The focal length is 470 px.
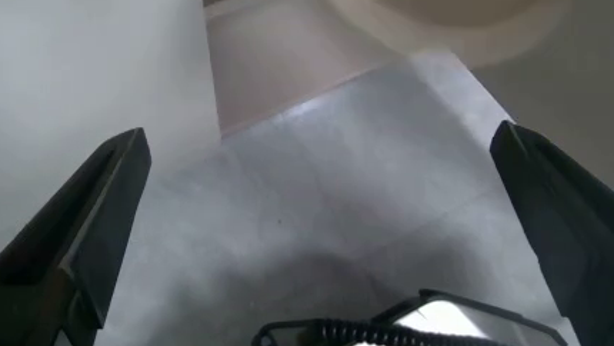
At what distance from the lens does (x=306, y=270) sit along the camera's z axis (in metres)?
0.709

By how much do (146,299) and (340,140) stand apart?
381 mm

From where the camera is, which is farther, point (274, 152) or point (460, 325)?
point (274, 152)

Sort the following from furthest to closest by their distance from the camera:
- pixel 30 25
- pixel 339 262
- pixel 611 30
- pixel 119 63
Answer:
1. pixel 339 262
2. pixel 611 30
3. pixel 119 63
4. pixel 30 25

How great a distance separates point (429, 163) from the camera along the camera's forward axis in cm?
78.0

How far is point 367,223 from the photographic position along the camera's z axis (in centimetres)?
74.0

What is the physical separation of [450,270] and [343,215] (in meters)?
0.191

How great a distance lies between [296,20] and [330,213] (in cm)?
29.4

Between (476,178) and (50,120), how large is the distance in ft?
2.163

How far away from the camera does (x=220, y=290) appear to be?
68.1cm

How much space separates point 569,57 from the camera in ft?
1.780

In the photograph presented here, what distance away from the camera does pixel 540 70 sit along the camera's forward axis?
588mm

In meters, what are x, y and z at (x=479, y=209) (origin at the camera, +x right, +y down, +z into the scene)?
(0.281, 0.059, 0.777)

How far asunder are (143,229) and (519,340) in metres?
0.507

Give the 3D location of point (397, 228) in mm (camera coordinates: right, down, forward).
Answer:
(142, 86, 748)

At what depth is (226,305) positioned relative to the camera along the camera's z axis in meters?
0.679

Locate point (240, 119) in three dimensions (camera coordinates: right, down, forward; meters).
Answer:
(-0.089, -0.071, 0.611)

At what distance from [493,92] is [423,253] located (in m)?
0.267

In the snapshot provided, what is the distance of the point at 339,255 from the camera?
2.370 feet

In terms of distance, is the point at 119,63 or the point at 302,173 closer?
the point at 119,63

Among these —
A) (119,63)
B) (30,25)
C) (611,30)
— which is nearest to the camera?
(30,25)

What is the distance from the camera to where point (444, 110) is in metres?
0.806

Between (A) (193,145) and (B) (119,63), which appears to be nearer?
(B) (119,63)
